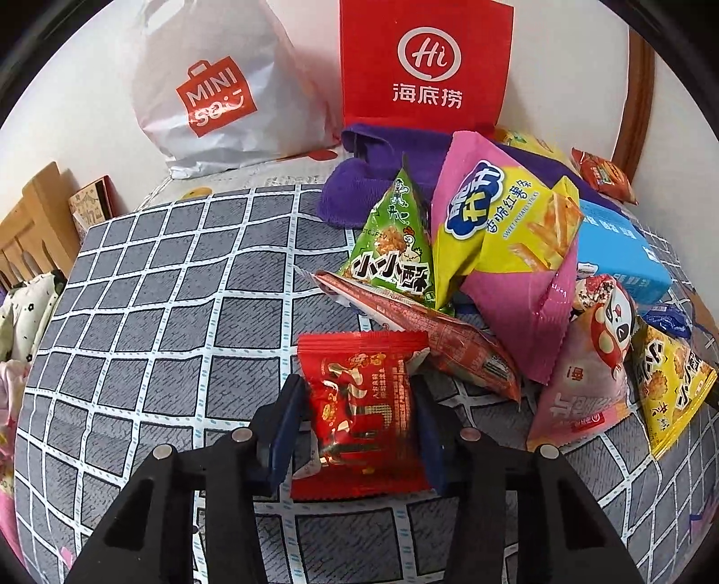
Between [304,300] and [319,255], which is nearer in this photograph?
[304,300]

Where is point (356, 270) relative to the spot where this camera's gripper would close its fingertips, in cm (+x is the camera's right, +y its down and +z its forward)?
(0.1, -5.8, 1.9)

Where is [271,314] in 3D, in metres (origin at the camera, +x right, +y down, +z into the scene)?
(-0.046, 0.001, 0.151)

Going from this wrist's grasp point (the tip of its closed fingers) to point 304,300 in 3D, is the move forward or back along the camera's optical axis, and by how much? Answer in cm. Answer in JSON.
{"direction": "forward", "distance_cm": 2.7}

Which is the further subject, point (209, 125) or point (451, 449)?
point (209, 125)

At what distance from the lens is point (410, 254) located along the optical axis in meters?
0.131

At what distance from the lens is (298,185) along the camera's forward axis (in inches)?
9.26

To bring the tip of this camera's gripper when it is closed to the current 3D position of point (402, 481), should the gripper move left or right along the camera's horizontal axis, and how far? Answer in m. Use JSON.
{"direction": "right", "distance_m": 0.018}

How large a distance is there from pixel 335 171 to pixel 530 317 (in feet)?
0.571

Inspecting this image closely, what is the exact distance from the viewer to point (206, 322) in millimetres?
143

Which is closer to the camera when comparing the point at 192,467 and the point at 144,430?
the point at 192,467

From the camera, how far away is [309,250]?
0.614 ft

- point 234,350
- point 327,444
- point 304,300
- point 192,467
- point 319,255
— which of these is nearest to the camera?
point 192,467

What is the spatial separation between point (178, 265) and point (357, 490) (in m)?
0.192

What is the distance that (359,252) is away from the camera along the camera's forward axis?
148 millimetres

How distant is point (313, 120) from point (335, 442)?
1.222 feet

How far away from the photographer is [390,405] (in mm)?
94

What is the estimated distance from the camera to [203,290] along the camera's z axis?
0.530 ft

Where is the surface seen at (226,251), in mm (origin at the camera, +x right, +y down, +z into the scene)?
(-93, -44, 183)

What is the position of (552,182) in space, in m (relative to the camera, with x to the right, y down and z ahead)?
(0.293, -0.193, 0.297)

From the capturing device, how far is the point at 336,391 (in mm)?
100

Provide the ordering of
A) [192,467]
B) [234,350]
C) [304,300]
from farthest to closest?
[304,300], [234,350], [192,467]

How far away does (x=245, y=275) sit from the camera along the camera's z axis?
0.539 feet

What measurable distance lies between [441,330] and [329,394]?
0.054 metres

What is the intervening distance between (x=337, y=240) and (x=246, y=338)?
0.097m

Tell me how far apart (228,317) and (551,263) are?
0.526ft

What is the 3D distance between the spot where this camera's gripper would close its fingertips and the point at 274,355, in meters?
0.042
